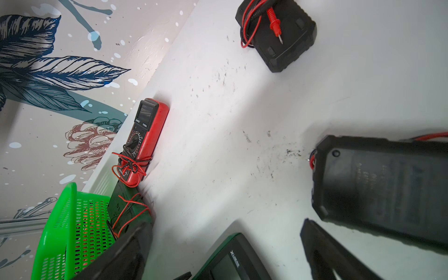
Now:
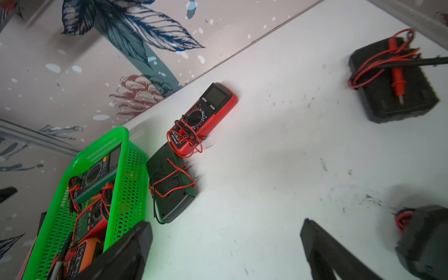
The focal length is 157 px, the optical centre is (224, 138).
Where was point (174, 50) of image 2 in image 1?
[102, 84]
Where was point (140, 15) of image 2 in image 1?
[47, 67]
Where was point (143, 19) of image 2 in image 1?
[53, 70]
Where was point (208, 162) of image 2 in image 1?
[158, 180]
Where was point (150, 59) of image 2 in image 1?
[83, 104]
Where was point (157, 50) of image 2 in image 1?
[85, 93]
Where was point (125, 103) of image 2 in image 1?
[84, 155]
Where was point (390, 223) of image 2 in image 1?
[312, 170]
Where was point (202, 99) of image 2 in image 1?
[136, 120]
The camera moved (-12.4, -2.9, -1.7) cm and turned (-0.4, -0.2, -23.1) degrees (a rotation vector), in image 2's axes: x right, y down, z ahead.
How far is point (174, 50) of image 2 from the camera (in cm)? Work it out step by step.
Same point in image 1: (102, 84)
Lens distortion: small, but non-square pixels can throw off triangulation
Depth by eye ≈ 49.7 cm
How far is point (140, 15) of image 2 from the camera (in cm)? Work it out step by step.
Same point in image 1: (47, 67)
Lens distortion: small, but non-square pixels can throw off triangulation
Depth by eye ≈ 42.2 cm
